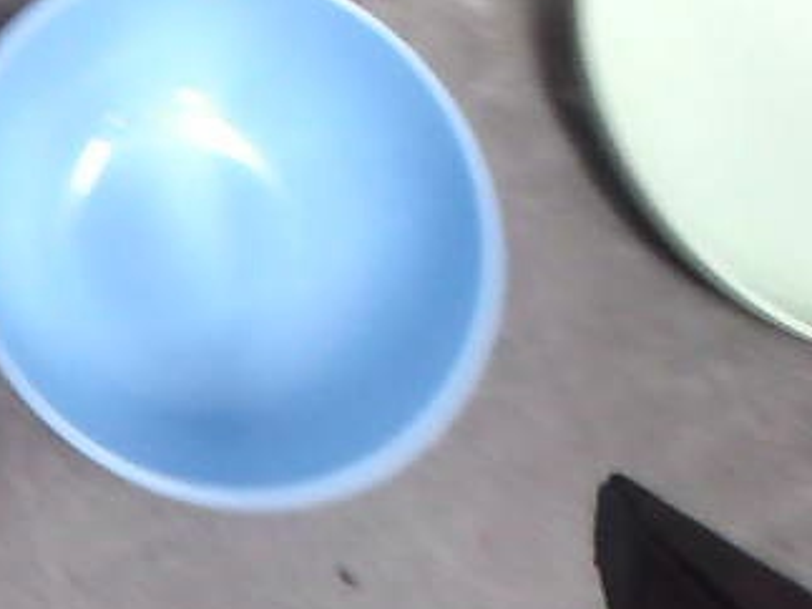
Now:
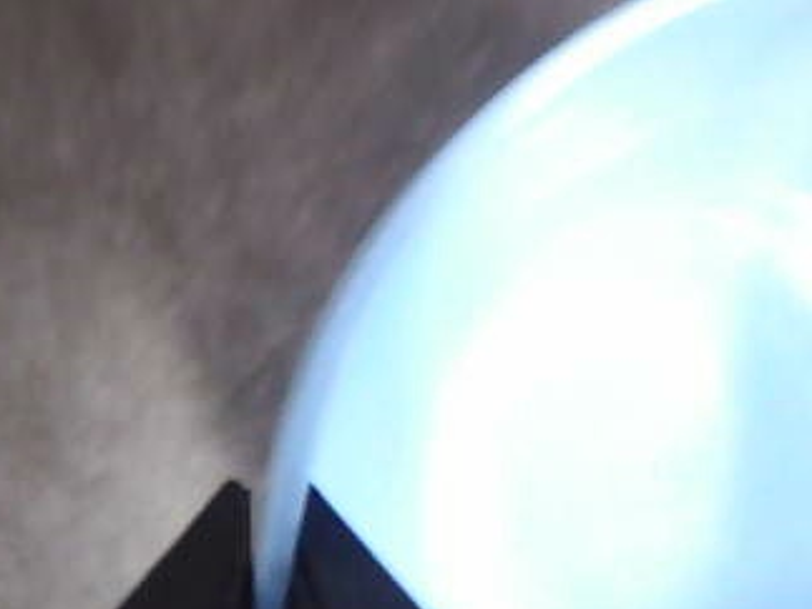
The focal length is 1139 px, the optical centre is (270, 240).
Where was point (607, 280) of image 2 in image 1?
[126, 148]
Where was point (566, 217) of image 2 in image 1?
[100, 117]
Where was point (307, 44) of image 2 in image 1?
out of view
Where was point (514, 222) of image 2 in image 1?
[73, 119]
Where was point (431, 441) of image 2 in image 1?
[42, 226]
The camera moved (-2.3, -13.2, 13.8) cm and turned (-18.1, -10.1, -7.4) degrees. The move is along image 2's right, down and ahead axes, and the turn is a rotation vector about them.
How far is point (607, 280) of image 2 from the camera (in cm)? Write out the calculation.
In image 1: (126, 148)
Lens distortion: small
With the camera's turn undone = (126, 148) rotated by (18.1, 10.1, 7.4) degrees = (364, -241)
Parallax in y = -241 - 280 = -521 px
Pixels from centre = -241 - 240 = -481 px
Depth = (focal length * move down - pixels from centre * move ahead) / parallax = (1139 * (-13.2) - (-481) * 13.8) / (-521) = (-15034.8 - (-6637.8)) / (-521) = -8397 / (-521) = 16.1 cm
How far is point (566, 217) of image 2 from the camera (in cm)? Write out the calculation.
In image 1: (100, 117)
Lens distortion: small
With the camera's turn undone = (100, 117) rotated by (18.1, 10.1, 7.4) degrees = (340, -280)
Parallax in y = -280 - 217 = -497 px
Pixels from centre = -280 - 240 = -520 px
Depth = (focal length * move down - pixels from centre * move ahead) / parallax = (1139 * (-13.2) - (-520) * 13.8) / (-497) = (-15034.8 - (-7176)) / (-497) = -7858.8 / (-497) = 15.8 cm
